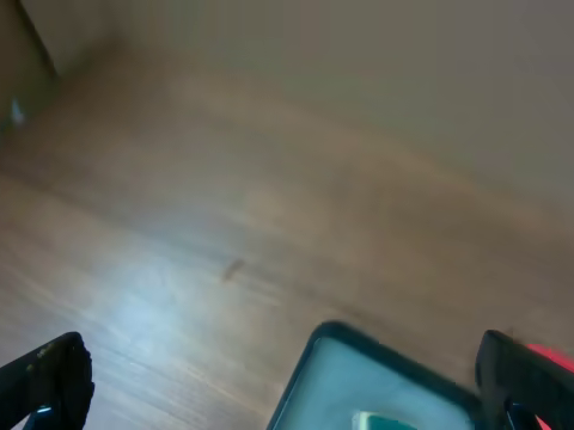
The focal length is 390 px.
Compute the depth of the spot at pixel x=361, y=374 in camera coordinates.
about 38.2 cm
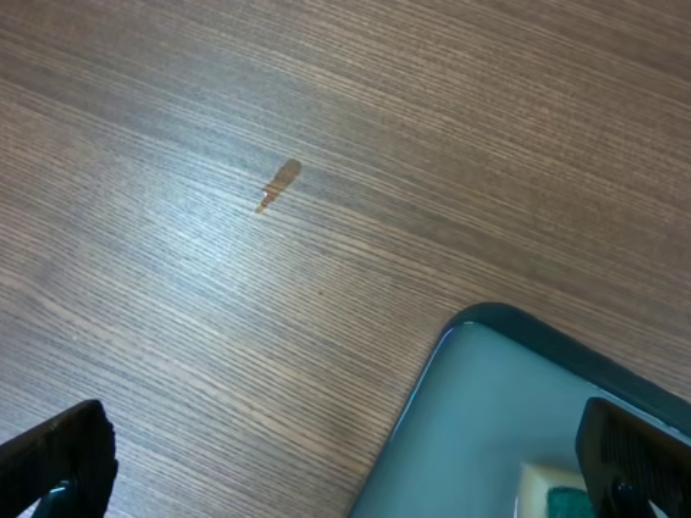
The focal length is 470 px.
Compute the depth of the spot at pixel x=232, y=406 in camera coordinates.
about 24.0 cm
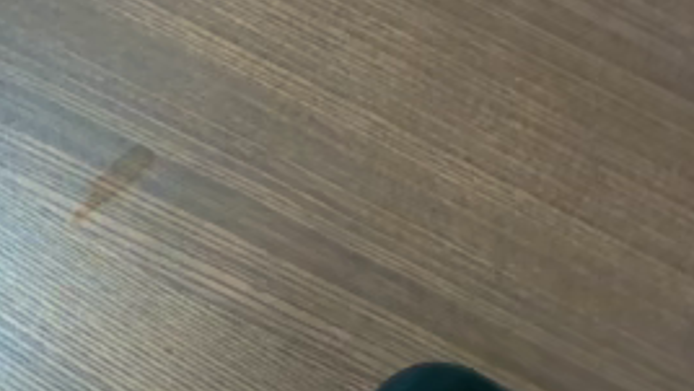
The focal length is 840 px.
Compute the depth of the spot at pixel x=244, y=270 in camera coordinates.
about 28.7 cm
